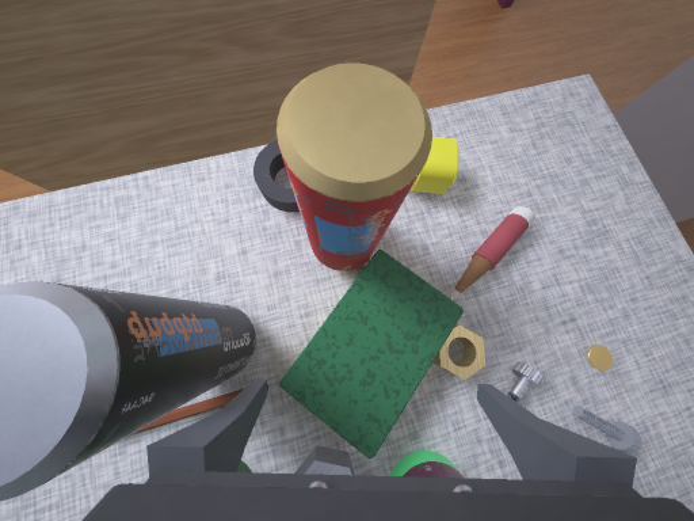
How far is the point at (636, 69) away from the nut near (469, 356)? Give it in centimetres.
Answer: about 177.8 centimeters
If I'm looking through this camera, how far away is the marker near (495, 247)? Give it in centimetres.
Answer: about 20.1 centimeters
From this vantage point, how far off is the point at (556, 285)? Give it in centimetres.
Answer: about 21.6 centimeters
